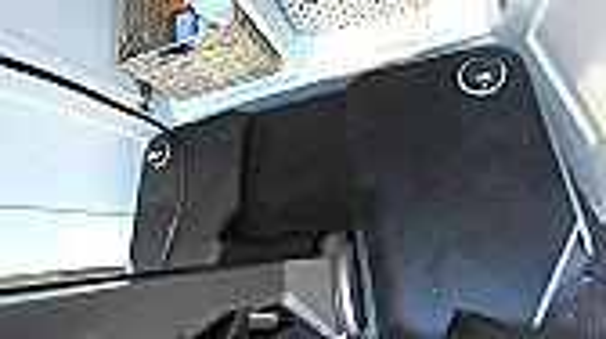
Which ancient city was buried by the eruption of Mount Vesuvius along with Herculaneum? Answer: Pompeii was buried by the eruption in AD 79.
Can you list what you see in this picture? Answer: There is a woven basket with a few items in it, a black floor-like surface with two round fittings, white panels, and a dark gripper-like part in front.
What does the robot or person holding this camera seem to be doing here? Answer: Unclear, perhaps moving over a dark floor
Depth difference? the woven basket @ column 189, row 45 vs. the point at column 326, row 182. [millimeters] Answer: about 136mm
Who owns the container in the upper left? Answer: I can't tell from the photo who owns it.
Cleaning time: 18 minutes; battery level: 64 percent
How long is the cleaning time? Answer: 18 minutes
